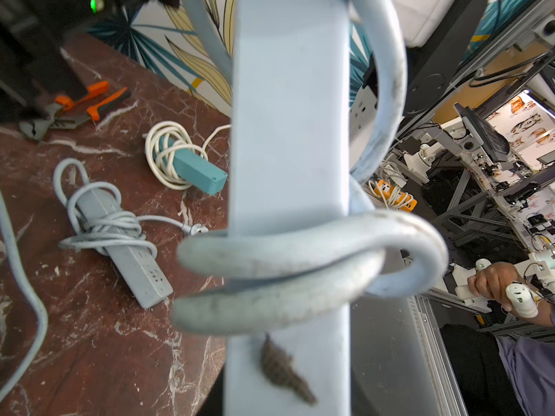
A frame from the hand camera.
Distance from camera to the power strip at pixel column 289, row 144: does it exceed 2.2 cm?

Yes.

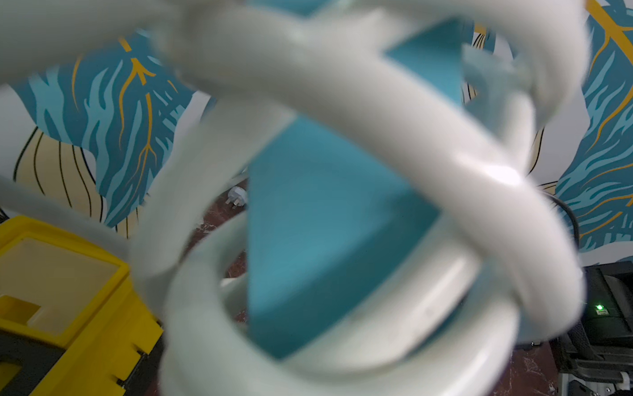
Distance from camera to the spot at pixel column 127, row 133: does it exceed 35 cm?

Yes.

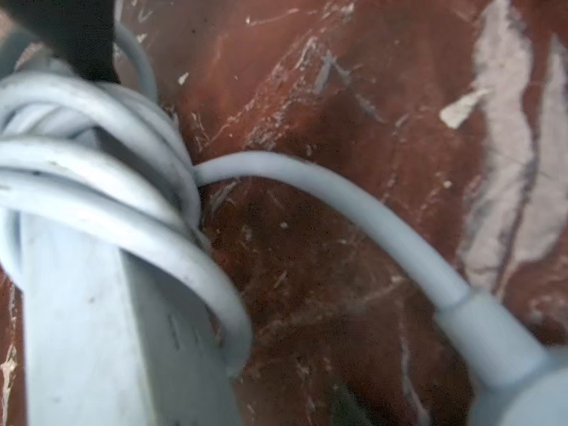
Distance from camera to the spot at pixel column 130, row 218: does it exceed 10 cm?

No.

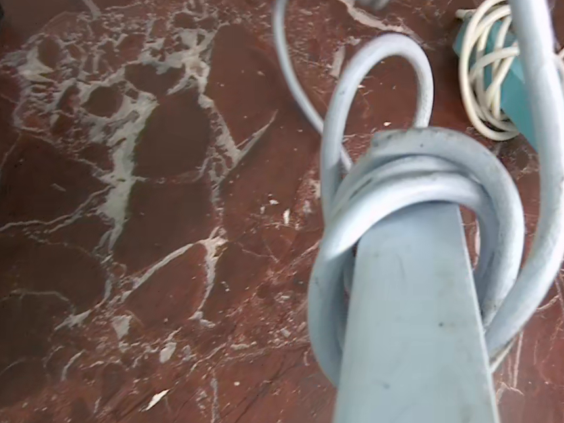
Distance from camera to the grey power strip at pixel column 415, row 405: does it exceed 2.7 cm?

Yes.

